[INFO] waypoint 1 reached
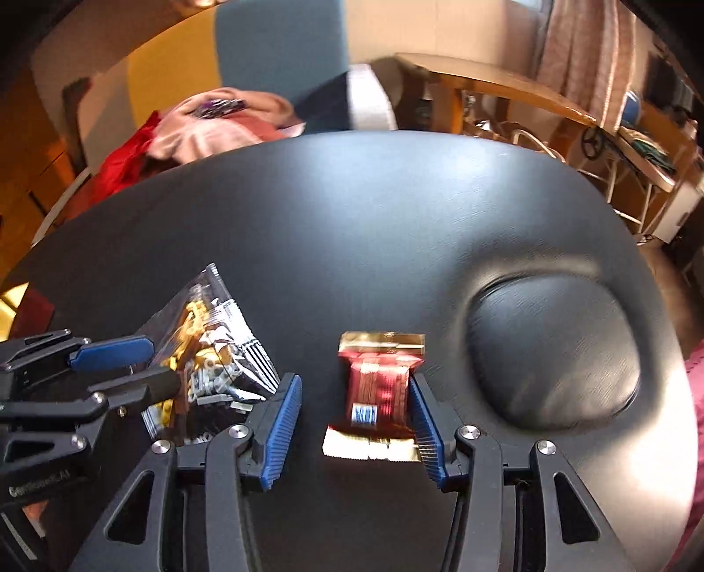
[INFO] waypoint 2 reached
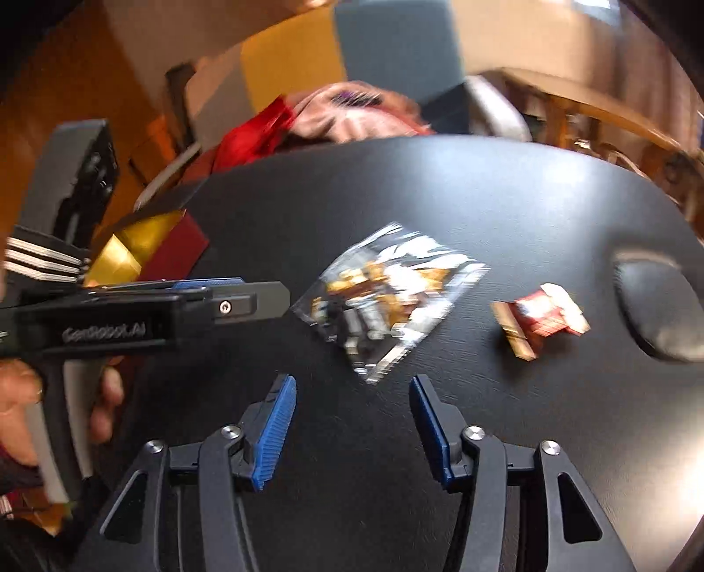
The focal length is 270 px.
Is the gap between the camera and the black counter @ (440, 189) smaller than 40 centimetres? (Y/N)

Y

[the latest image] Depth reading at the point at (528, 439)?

approximately 11.3 centimetres

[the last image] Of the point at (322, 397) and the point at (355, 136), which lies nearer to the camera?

the point at (322, 397)

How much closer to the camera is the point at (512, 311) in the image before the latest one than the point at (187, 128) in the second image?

78.1 centimetres

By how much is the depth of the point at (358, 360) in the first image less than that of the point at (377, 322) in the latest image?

5.2 centimetres

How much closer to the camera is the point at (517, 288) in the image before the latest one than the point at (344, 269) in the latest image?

5.6 centimetres

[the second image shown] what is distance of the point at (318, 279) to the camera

approximately 21.4 centimetres

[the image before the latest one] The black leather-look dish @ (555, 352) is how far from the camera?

approximately 12.9 centimetres

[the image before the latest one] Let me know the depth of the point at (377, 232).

approximately 18.0 centimetres

